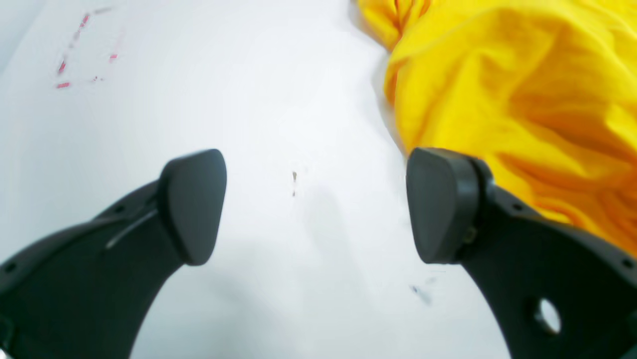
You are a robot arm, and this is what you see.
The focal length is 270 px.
Camera distance of the surface at (301, 247), in centimetres? 20.2
the depth at the surface at (259, 271), in centimetres? 20.0
How far into the scene is the surface at (477, 93), counting from the camera, in centimetres? 21.7
distance from camera to the surface at (226, 272), in centimetres? 20.5
For the log: distance between the surface at (226, 272) and the surface at (301, 247), in centimetres? 6.1
